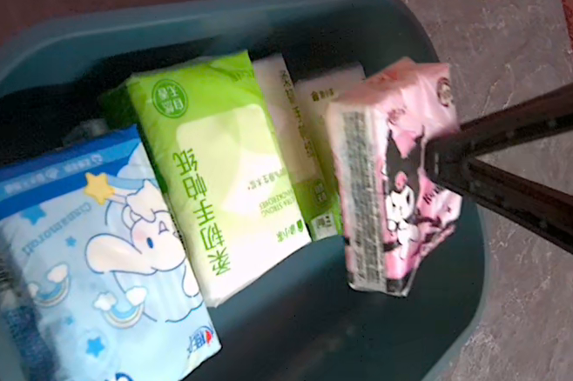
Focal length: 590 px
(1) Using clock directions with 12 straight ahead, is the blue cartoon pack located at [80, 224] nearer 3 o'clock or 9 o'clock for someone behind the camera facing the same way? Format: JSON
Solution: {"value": "9 o'clock"}
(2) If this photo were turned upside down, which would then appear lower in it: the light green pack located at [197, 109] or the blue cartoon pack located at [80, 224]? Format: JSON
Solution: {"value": "the light green pack"}
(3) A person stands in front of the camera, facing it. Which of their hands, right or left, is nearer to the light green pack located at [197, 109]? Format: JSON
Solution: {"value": "right"}
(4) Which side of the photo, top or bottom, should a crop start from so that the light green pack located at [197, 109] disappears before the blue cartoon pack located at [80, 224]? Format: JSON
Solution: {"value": "top"}
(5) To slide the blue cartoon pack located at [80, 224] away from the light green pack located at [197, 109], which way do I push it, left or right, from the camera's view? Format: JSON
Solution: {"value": "left"}
